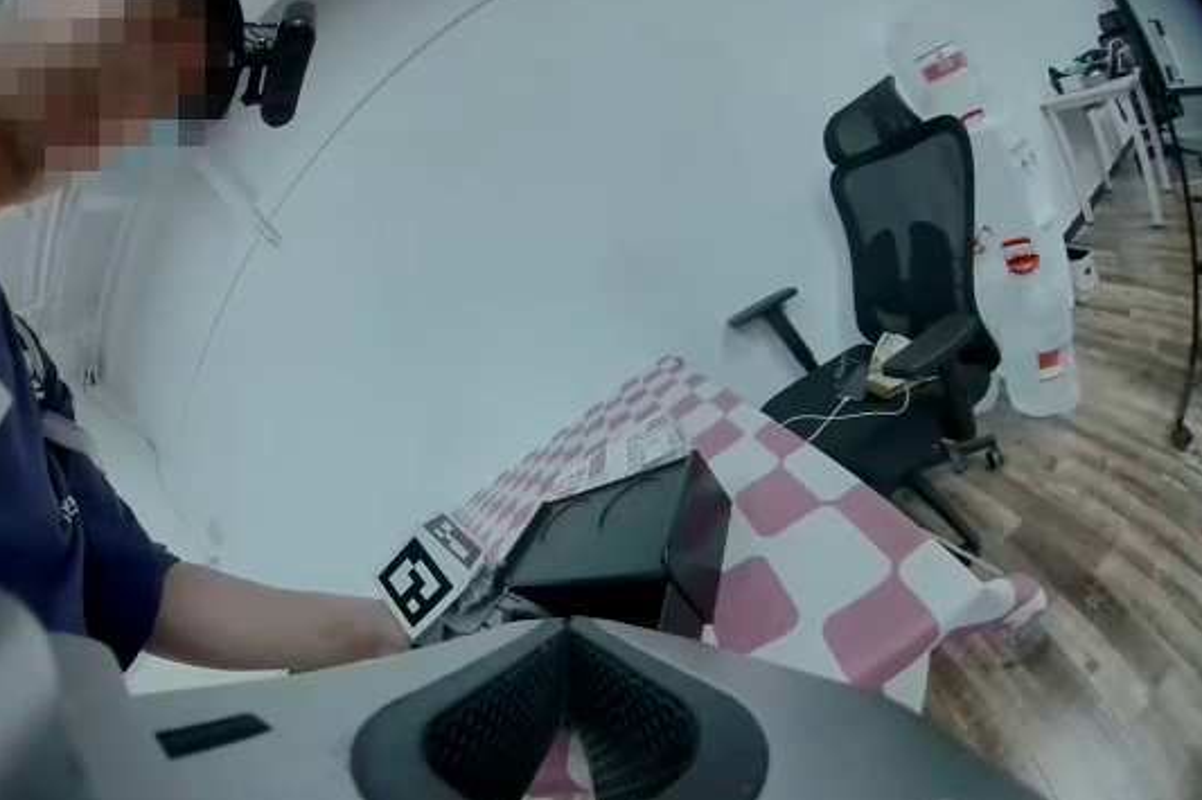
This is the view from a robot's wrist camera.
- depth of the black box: 277 mm.
